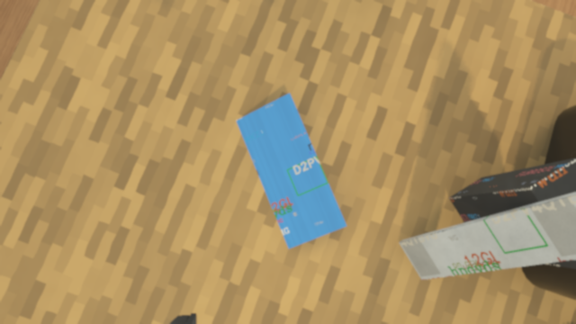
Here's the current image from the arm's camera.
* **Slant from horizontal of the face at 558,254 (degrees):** 67
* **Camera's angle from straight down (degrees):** 7
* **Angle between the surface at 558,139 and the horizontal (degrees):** 90
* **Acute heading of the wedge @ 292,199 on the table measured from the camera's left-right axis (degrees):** 67
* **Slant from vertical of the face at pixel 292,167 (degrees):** 68
